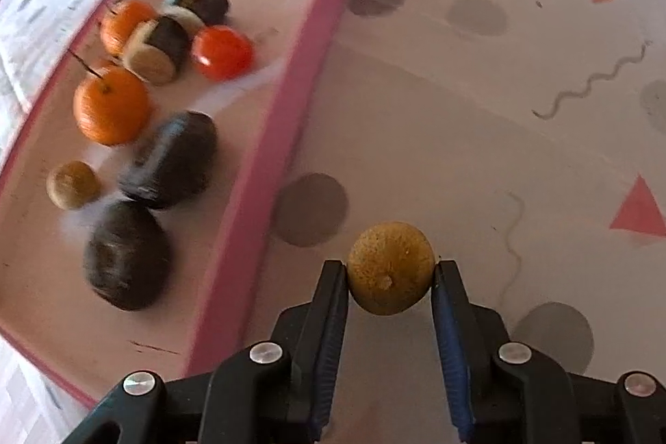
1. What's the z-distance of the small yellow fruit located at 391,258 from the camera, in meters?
0.112 meters
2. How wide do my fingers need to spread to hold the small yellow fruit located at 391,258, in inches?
1.0 inches
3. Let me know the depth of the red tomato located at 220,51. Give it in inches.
7.2 inches
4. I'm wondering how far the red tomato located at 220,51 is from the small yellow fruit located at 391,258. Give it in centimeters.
13.2 centimeters
